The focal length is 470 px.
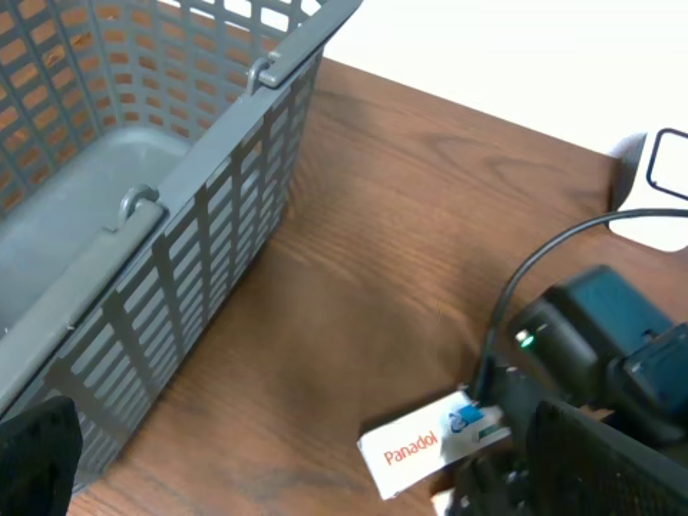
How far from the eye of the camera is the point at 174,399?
0.402 metres

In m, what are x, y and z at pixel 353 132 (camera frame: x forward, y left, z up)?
(0.625, -0.011, 0.167)

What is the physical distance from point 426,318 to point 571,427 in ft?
1.335

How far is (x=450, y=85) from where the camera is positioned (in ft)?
2.230

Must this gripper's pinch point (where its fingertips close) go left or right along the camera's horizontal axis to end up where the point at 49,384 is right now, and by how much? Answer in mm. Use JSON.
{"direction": "left", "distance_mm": 102}

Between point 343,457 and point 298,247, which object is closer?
point 343,457

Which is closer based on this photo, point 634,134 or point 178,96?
point 178,96

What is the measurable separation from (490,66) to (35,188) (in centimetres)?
57.7

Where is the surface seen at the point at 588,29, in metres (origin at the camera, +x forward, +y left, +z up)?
(0.567, -0.284, 0.268)

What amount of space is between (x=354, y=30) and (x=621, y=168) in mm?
408

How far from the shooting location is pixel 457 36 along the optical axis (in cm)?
62.5

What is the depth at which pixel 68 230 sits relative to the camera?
0.442 m

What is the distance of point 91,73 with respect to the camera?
1.457ft

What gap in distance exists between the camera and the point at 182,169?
7.53 inches

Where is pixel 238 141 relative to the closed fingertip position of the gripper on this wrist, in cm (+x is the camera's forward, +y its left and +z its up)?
(11.2, 3.8, 8.6)

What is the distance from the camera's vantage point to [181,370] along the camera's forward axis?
0.416 metres

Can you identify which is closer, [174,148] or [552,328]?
[552,328]

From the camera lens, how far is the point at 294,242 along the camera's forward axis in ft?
1.685

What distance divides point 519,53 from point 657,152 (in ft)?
0.661

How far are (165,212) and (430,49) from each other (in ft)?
1.891

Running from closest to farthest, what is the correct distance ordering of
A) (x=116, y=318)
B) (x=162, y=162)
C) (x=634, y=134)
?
1. (x=116, y=318)
2. (x=162, y=162)
3. (x=634, y=134)

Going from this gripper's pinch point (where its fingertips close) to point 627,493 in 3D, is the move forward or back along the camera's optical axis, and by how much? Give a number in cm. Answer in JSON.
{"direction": "back", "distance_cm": 2.3}

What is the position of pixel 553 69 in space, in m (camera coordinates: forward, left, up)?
(0.614, -0.265, 0.240)

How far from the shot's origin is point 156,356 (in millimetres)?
299

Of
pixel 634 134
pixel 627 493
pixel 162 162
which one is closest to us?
pixel 627 493

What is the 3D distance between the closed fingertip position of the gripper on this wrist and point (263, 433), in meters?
0.334

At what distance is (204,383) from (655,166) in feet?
1.807
